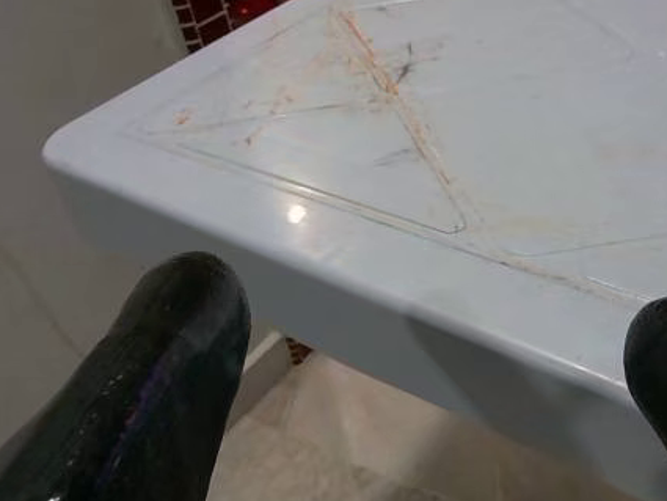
Query: Is the surface at 236,95 nearer the camera than the surface at 557,264, or is it the reverse?
Result: the surface at 557,264
Query: Is the surface at 633,204 nearer the camera than the surface at 159,134, or is it the reverse?
Result: the surface at 633,204
Query: Is the surface at 231,109 nearer the camera than the surface at 543,253, or is it the reverse?
Result: the surface at 543,253
Query: How far away does the surface at 438,294 sit from the point where this was shot? Answer in metres.
Result: roughly 0.192m
Query: What is the Euclidean distance between the surface at 633,204 and the surface at 543,253? Answer in metres.
Result: roughly 0.040m
